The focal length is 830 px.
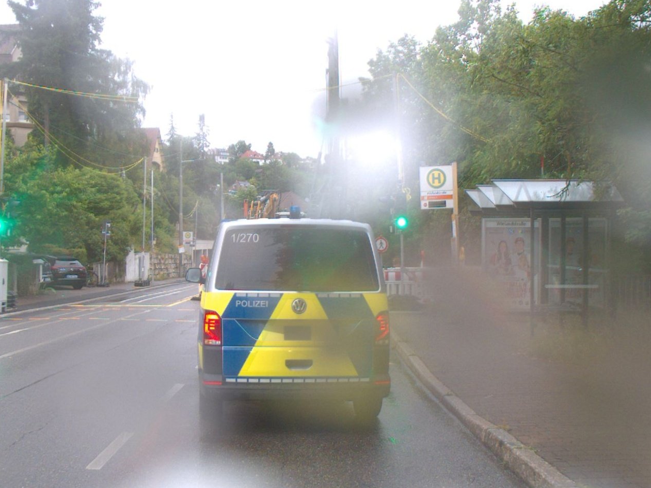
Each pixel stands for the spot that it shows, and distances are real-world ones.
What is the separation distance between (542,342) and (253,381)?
6514 millimetres

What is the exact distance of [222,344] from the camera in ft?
24.5

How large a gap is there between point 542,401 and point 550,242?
34.1 ft

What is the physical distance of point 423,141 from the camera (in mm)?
35013

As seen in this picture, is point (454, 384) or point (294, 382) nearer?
point (294, 382)

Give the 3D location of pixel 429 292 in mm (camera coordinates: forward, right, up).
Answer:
(23683, 2916, -1310)

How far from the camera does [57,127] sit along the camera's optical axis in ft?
165

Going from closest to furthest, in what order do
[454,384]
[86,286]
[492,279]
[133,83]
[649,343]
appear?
[454,384]
[649,343]
[492,279]
[86,286]
[133,83]

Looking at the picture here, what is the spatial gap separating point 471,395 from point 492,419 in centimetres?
164

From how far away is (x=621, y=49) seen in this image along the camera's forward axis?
40.1ft

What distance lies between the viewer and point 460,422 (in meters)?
8.28

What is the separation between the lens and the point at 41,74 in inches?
1633

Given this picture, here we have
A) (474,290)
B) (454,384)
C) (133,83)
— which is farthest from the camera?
(133,83)

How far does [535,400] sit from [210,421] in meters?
3.54

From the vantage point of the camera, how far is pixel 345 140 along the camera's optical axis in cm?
5777

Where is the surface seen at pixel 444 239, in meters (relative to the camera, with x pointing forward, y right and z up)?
(34.26, 4.84, 0.19)

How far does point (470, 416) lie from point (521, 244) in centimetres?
1098

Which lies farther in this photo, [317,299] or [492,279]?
[492,279]

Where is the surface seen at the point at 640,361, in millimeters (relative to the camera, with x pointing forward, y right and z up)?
(11116, 4117, -1467)

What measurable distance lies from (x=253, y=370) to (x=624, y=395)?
430cm

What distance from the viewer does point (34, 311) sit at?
23.0m

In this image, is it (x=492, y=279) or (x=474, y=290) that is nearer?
(x=492, y=279)

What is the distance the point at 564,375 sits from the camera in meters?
10.6
